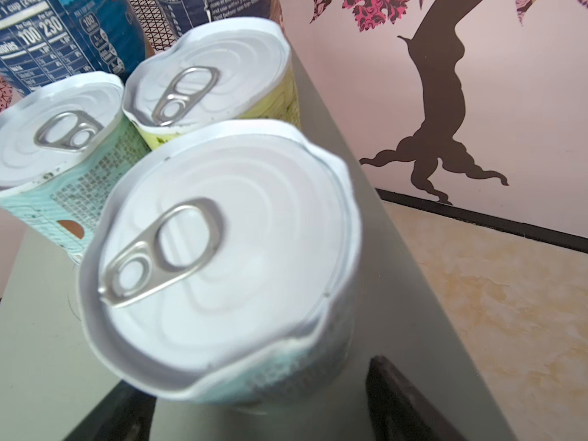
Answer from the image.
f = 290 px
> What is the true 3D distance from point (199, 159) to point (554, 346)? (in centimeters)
Taking depth into account, point (199, 159) and point (554, 346) are 51.8 centimeters apart.
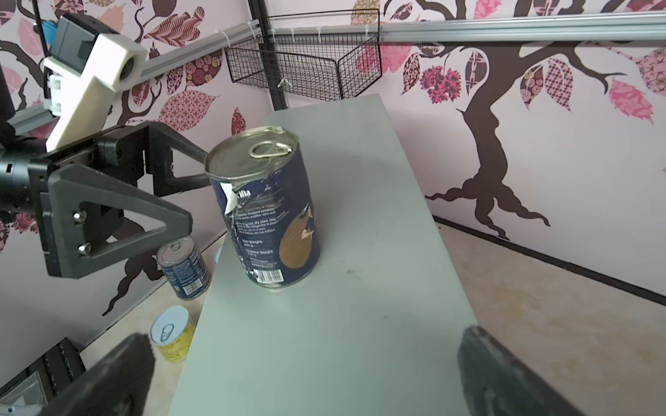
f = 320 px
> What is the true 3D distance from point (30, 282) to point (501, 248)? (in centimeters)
Taking depth into account, point (30, 282) and point (501, 248) are 97.1 centimeters apart.
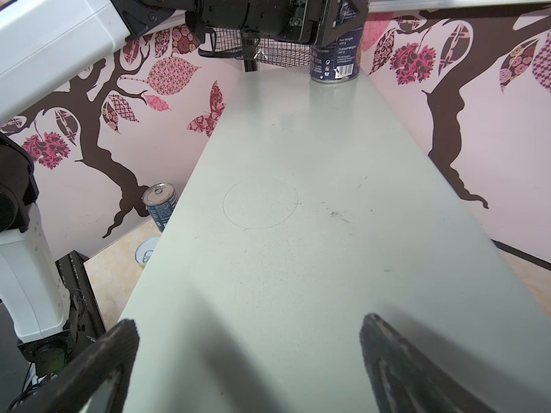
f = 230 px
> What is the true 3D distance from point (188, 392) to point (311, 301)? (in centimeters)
Taking depth into account, point (188, 392) and point (311, 301) are 6.9 centimeters apart.
